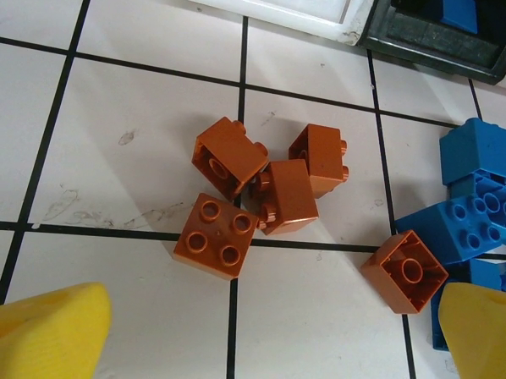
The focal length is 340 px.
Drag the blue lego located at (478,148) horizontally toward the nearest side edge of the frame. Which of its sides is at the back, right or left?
left
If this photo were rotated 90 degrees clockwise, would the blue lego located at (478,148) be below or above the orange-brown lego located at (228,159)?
below
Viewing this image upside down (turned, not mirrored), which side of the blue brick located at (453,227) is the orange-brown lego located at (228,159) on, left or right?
right
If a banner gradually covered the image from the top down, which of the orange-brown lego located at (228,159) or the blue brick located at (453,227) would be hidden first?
the orange-brown lego
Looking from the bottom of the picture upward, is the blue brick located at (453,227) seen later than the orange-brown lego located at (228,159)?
no
